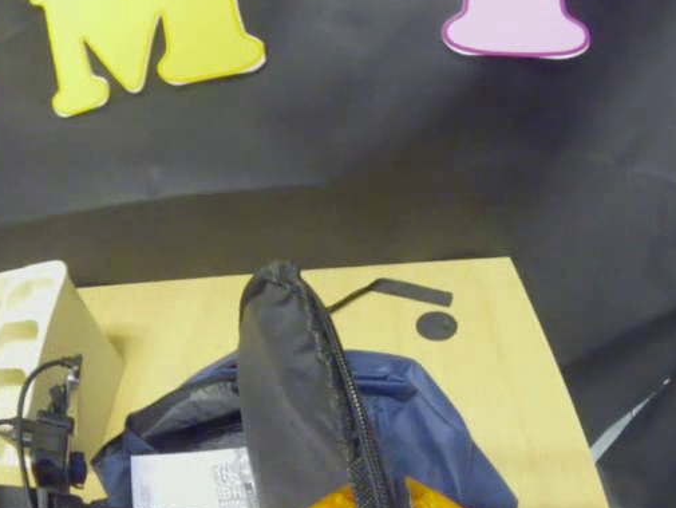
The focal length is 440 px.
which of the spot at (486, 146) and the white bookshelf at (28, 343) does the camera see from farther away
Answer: spot at (486, 146)
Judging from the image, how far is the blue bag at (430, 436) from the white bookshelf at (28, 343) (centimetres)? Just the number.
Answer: 47.7
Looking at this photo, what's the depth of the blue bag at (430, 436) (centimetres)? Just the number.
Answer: 37.3
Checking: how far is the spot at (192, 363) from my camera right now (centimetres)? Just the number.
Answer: 59.4
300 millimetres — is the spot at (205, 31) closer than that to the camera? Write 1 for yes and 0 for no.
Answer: 0
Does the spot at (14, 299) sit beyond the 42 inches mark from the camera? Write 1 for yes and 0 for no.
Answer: 0
